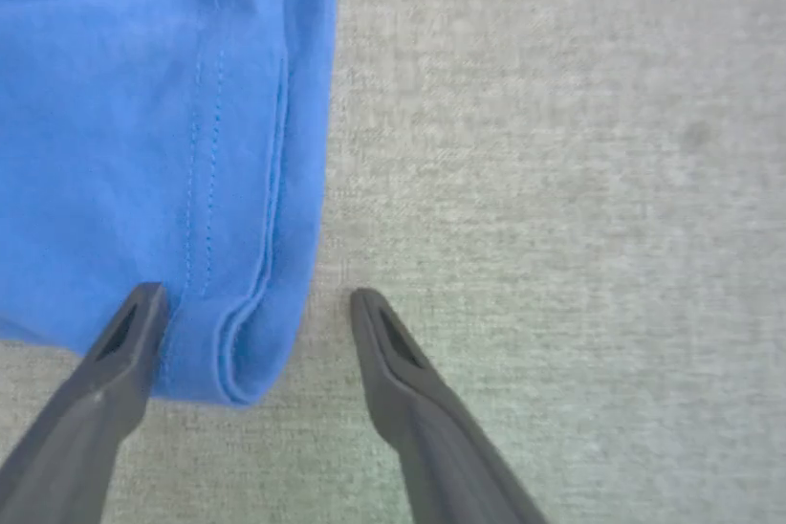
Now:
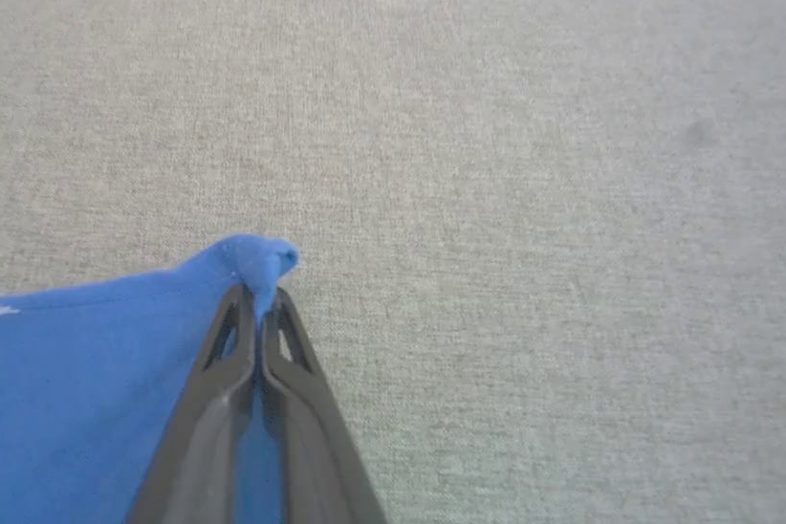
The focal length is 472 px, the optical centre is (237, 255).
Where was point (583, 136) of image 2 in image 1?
out of view
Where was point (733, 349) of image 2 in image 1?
out of view
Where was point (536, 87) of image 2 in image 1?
out of view
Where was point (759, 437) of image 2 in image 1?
out of view
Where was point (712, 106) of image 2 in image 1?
out of view
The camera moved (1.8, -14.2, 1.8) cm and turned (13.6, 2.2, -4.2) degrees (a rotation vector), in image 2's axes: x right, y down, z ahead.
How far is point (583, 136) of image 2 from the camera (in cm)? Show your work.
In image 1: out of view, so can't triangulate
Depth by eye ≈ 17.0 cm
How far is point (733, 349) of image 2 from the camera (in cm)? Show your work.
In image 1: out of view, so can't triangulate
Depth by eye ≈ 13.6 cm
